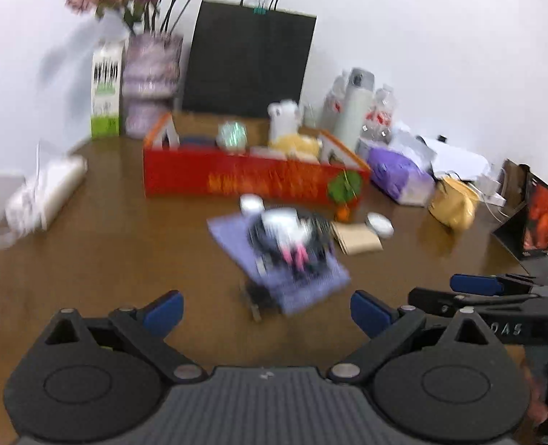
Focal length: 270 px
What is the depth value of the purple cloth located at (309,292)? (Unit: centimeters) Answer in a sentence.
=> Measured from the camera, the purple cloth located at (309,292) is 23.8 centimeters away.
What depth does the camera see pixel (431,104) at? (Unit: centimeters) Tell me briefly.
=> By my estimate, pixel (431,104) is 69.9 centimeters from the camera.
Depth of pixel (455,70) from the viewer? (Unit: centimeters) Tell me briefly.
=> The camera is separated from pixel (455,70) by 63.4 centimeters.
